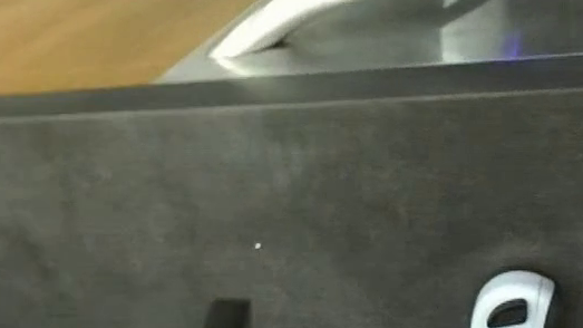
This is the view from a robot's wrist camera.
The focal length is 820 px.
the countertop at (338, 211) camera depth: 0.370 metres
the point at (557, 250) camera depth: 0.341 metres
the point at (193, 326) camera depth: 0.437 metres
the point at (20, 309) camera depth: 0.486 metres
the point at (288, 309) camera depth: 0.408 metres
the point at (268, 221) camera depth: 0.387 metres
